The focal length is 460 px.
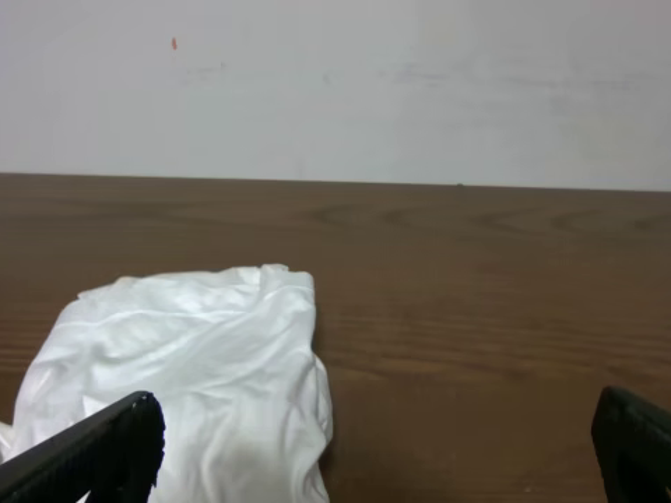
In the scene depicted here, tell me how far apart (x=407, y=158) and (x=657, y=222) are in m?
0.326

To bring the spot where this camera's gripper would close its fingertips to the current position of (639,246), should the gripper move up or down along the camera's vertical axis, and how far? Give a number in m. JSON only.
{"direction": "up", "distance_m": 0.039}

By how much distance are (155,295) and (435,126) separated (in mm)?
404

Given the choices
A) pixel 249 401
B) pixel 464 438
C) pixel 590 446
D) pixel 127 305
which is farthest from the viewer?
pixel 127 305

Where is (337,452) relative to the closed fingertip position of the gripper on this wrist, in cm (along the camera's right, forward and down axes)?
(-0.5, 17.8, 8.7)

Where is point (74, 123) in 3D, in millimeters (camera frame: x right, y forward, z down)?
(-331, 600, -163)

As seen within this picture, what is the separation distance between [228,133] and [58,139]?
0.726 ft

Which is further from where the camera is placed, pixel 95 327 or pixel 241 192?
pixel 241 192

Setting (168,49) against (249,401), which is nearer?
(249,401)

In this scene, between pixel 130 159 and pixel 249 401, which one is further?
pixel 130 159

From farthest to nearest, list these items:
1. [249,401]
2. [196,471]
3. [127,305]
[127,305]
[249,401]
[196,471]

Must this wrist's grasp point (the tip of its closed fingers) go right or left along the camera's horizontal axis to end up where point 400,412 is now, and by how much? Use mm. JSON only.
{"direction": "right", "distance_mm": 37}

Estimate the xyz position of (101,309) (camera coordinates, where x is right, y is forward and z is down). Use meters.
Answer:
(-0.162, 0.327, 0.040)

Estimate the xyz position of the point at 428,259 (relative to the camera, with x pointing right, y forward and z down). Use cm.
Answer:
(9.5, 45.8, 0.8)

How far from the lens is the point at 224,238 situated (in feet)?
1.613

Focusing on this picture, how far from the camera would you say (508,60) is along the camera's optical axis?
21.08 inches

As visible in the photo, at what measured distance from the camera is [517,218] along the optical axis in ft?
1.762

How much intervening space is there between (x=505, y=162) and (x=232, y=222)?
1.202 feet

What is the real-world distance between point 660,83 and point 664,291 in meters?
0.297

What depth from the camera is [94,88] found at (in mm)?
576

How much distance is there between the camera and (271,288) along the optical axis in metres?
0.334

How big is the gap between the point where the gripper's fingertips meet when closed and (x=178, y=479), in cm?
16.5

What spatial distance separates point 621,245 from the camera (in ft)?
1.596

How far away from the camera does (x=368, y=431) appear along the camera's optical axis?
0.939 ft

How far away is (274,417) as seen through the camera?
238 mm

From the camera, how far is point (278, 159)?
614mm

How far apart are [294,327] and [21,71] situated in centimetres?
51.7
